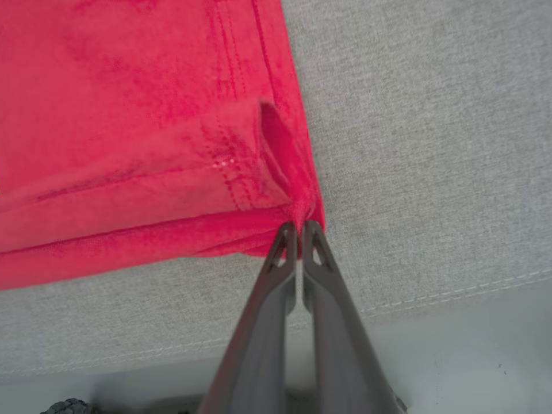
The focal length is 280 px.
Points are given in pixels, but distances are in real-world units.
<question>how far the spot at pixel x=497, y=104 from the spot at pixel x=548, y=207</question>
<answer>About 5.6 cm.</answer>
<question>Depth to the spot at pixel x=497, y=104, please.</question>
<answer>About 12.4 cm.</answer>
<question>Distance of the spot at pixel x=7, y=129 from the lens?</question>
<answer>About 14.4 cm.</answer>
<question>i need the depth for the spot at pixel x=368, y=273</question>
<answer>About 14.4 cm.</answer>
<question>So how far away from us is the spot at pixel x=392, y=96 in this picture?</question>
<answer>About 12.9 cm.</answer>
